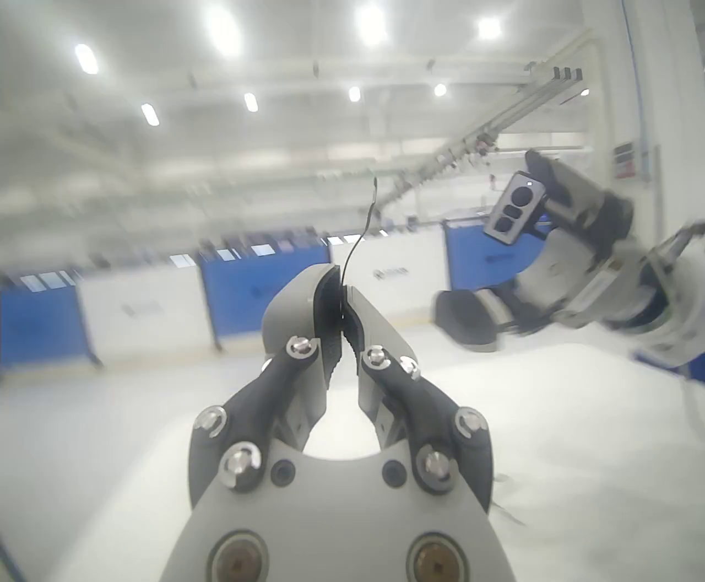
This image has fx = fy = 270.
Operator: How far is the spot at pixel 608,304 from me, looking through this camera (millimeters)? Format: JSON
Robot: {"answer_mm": 179}
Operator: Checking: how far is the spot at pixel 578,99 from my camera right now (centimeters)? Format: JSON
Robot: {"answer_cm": 393.4}
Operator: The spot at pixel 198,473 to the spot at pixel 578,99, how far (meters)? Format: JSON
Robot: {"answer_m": 6.347}
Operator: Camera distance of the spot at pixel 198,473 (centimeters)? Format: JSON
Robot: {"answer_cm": 6.3}
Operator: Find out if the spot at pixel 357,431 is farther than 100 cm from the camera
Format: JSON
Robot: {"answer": false}
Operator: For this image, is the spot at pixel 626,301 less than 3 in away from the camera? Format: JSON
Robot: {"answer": false}
